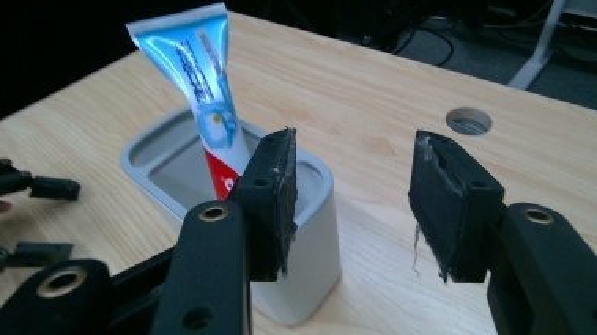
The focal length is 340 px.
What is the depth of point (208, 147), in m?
0.209
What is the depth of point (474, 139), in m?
0.366
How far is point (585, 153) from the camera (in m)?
0.338
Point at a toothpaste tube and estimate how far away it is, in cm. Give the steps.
Position in the image: (180, 40)
Edge pixels: (175, 14), (214, 188)
Size in the image = √((214 - 175)² + (188 - 14)²) = 178 px
True size ≈ 11.0 cm
Distance from the camera = focal length × true size / size in the image = 340 × 11.0 / 178 = 21.0 cm
